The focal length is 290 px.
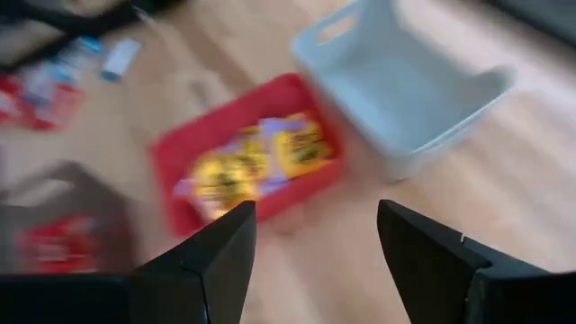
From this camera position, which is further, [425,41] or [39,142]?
[39,142]

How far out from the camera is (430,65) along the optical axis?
33.9 cm

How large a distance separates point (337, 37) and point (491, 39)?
0.208 metres

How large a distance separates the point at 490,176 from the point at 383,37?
0.212m

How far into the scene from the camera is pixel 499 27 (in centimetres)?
38.7

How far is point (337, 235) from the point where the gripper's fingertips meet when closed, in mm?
206

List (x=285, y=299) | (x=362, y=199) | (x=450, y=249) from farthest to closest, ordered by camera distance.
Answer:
(x=362, y=199)
(x=285, y=299)
(x=450, y=249)

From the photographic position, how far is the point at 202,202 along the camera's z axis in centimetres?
30.2

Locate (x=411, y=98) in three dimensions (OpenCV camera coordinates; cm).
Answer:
(14.5, -7.8, 35.8)

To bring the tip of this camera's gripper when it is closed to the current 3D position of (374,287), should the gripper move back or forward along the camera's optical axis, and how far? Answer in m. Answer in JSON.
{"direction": "forward", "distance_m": 0.166}

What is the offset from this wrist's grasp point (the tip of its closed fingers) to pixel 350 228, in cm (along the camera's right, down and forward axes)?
(4.9, 5.0, 19.5)

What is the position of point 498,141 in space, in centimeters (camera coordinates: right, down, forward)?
(22.4, -2.2, 31.7)

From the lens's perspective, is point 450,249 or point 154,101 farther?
point 154,101

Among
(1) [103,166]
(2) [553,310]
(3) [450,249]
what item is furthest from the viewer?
(1) [103,166]

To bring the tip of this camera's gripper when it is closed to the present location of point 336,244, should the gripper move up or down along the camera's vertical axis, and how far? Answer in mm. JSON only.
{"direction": "down", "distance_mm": 66}

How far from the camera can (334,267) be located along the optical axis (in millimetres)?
290

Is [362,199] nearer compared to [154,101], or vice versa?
[362,199]

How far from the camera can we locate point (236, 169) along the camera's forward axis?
1.005 feet

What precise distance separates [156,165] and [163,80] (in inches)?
8.40

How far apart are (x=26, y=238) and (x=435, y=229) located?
0.454m

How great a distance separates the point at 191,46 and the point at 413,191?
415 mm

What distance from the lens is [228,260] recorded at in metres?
0.071

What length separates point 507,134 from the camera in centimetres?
31.9

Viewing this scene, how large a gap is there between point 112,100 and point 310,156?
35.2 centimetres

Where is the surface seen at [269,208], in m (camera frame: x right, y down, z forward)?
(-0.024, 0.047, 0.295)

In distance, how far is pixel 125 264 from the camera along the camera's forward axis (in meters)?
0.327

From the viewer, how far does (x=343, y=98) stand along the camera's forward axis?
379 mm
